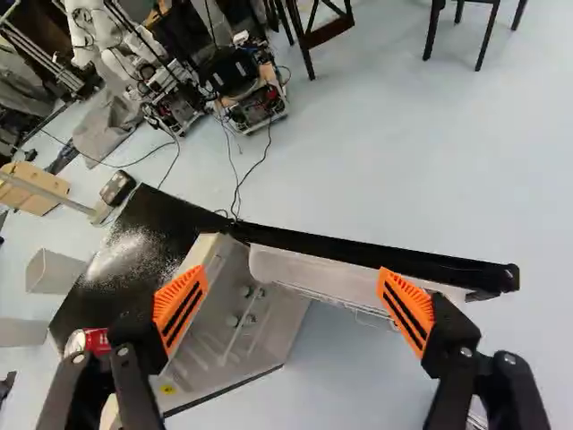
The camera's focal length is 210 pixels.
The real-world distance between point 462,342 and point 280,68 is approximately 253.9 centimetres.
Depth-wise, of point 462,342 and point 132,282, the nearer is point 462,342.
Looking through the camera, point 280,68 is about 207.8 centimetres away.
The distance between the camera and point 236,122 comes out to 174.7 centimetres.
Point 344,414 and point 384,162 sit about 128.1 centimetres from each other.
